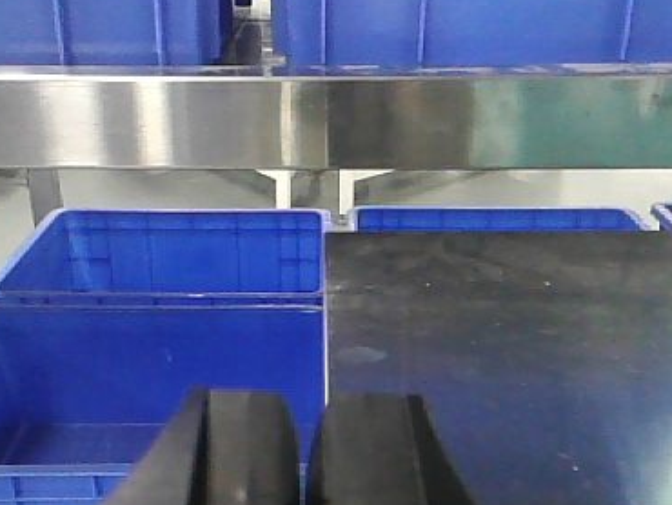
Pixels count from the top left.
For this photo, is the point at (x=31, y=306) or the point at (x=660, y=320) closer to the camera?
the point at (x=660, y=320)

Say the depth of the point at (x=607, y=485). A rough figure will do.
about 37 cm

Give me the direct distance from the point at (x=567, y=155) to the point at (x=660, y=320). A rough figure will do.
about 12 cm

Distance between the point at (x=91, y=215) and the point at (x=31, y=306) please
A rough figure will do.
about 26 cm

